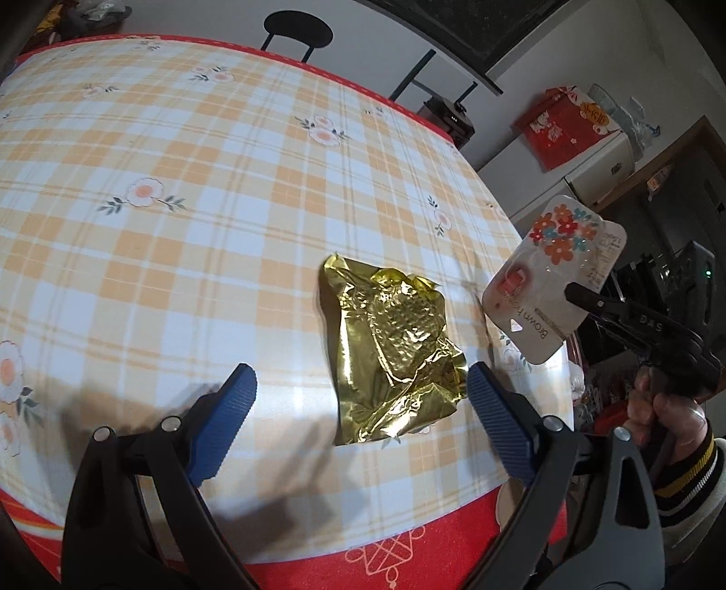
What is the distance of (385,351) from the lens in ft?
0.57

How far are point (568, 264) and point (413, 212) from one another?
0.18 metres

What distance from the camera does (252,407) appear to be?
0.450 ft

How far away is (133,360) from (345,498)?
0.481 ft

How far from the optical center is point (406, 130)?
0.42 meters

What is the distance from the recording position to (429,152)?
16.70 inches

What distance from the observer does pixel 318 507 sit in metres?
0.13

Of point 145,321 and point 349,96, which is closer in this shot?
point 145,321

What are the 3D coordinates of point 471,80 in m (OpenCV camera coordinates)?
(0.592, -1.151, 1.116)

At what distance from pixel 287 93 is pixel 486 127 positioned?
1.66 m

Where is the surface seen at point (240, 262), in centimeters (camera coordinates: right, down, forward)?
(-8.1, -1.9, 17.2)

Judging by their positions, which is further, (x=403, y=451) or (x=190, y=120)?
(x=190, y=120)

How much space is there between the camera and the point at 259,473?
121 millimetres

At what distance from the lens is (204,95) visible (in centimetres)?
21.9

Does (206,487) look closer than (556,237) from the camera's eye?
Yes

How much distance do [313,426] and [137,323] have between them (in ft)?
0.39

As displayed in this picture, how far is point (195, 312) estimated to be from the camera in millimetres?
142

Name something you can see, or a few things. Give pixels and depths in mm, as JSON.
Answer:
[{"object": "crumpled gold foil wrapper", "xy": [393, 350], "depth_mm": 177}, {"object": "checked tablecloth", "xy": [182, 227], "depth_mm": 157}]
